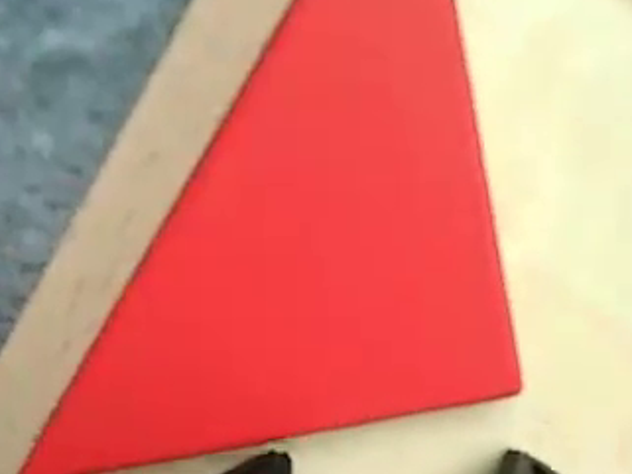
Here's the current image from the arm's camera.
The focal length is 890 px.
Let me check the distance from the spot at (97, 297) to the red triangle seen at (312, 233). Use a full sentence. The direct distance between the spot at (97, 297) and the red triangle seen at (312, 233) works out to 27mm.
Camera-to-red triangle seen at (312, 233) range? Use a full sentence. The distance between the lens and the red triangle seen at (312, 233) is 103mm.
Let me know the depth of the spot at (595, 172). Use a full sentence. The range from the camera to the spot at (595, 172) is 105mm.
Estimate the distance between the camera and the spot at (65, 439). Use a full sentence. The spot at (65, 439) sits 111mm from the camera.
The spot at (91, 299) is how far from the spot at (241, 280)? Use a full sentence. The spot at (241, 280) and the spot at (91, 299) are 18mm apart.
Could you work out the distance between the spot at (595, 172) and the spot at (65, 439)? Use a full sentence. The actual distance between the spot at (595, 172) and the spot at (65, 439) is close to 73mm.
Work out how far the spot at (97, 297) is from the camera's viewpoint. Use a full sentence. The range from the camera to the spot at (97, 297) is 106mm.
